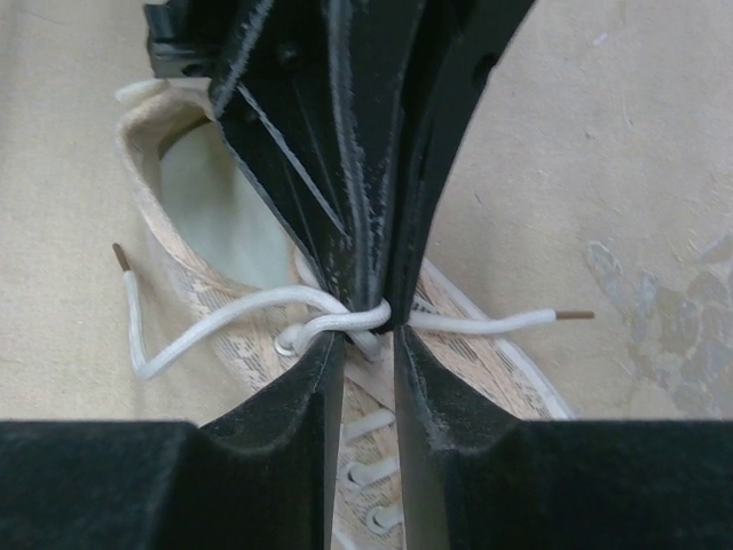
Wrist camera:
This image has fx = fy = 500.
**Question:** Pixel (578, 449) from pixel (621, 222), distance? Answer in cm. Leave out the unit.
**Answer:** 22.2

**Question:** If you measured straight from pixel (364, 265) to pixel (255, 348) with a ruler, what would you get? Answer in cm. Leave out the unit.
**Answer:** 4.7

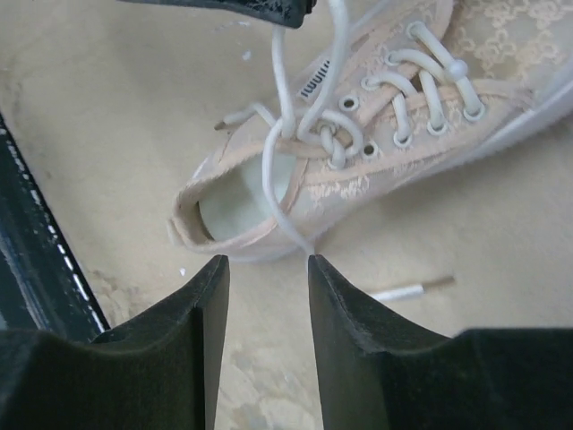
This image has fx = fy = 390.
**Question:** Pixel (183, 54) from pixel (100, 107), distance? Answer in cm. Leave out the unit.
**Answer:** 9.0

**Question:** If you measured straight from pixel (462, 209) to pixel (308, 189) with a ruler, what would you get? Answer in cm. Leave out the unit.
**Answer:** 9.8

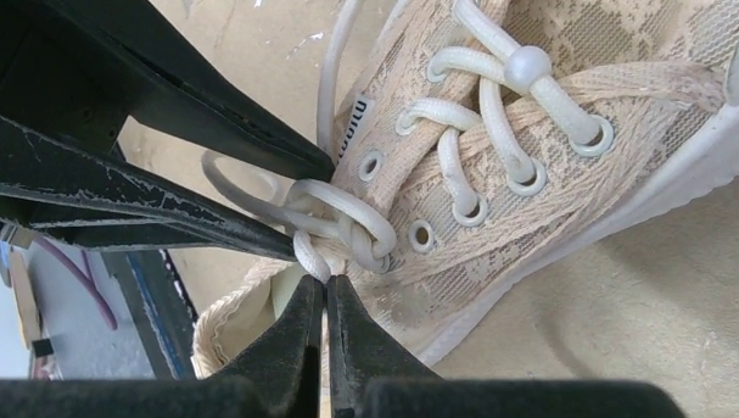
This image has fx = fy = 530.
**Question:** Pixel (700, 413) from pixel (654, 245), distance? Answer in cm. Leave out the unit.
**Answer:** 4.9

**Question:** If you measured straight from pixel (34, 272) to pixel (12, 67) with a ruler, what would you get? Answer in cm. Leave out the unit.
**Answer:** 82.1

